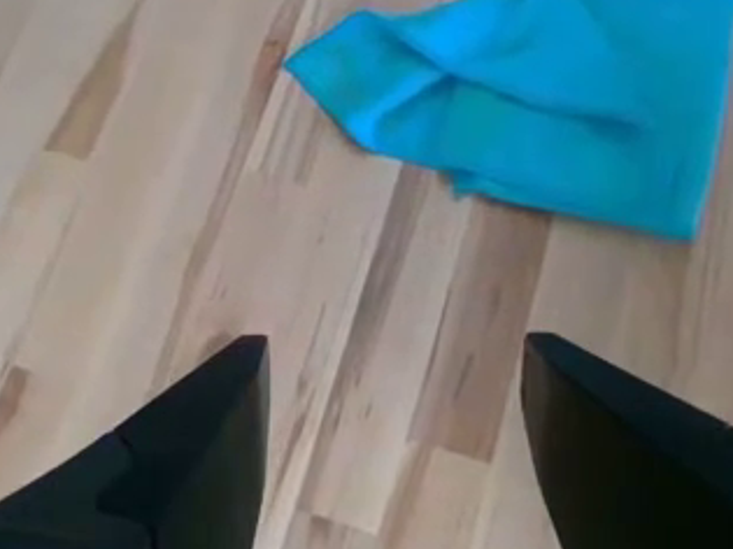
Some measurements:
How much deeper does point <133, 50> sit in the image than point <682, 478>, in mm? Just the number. 392
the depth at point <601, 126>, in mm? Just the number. 404
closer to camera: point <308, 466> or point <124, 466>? point <124, 466>
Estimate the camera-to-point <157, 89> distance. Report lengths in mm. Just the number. 451
